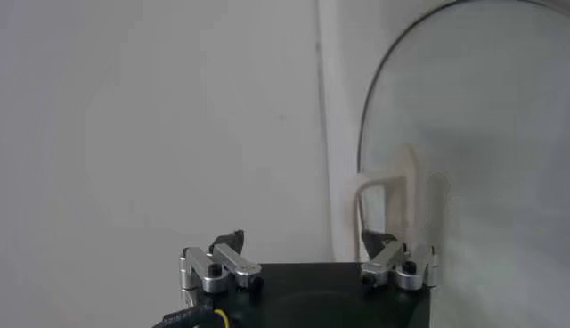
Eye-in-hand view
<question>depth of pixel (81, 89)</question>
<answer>roughly 16.7 inches</answer>
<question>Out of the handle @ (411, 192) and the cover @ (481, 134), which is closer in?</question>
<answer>the cover</answer>
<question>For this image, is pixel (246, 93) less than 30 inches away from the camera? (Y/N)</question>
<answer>Y</answer>
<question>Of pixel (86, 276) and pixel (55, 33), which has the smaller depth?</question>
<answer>pixel (55, 33)</answer>
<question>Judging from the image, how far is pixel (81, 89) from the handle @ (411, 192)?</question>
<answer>roughly 18.3 inches</answer>
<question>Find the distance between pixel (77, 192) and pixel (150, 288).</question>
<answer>roughly 7.8 inches</answer>
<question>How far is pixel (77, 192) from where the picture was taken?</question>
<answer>roughly 17.8 inches</answer>
